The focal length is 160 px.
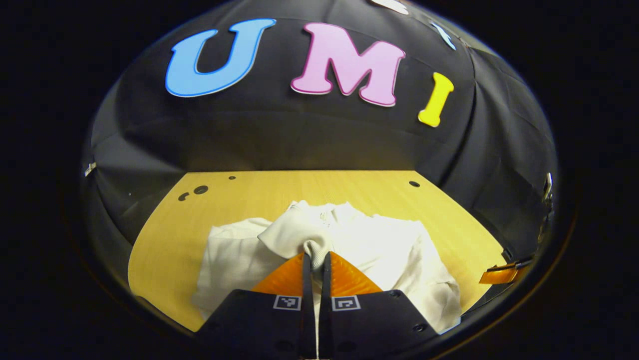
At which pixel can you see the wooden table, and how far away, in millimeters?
(249, 195), 448 millimeters

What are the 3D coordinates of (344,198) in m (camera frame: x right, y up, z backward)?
(0.077, -0.053, -0.476)

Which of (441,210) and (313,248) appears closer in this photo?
(313,248)

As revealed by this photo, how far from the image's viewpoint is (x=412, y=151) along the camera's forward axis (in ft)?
2.05

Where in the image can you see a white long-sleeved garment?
[379, 245]

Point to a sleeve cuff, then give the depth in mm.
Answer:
(313,247), 134 mm

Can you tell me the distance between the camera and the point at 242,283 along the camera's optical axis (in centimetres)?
17.5

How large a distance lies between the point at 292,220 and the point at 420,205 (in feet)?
1.57

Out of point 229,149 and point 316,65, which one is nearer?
point 316,65

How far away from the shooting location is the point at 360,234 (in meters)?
0.31

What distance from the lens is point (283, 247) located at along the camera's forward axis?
152mm

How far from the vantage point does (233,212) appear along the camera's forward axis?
14.60 inches

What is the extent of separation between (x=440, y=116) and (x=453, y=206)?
0.45 metres

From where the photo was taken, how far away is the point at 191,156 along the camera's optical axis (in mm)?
451

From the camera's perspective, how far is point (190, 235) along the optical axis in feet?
0.88

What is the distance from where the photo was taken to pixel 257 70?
0.975ft

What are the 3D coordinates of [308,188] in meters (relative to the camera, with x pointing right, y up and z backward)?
(-0.032, -0.020, -0.514)

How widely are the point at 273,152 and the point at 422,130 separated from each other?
61.8cm

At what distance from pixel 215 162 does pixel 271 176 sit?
0.23 m

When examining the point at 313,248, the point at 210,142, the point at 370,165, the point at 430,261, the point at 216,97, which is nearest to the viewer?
the point at 313,248
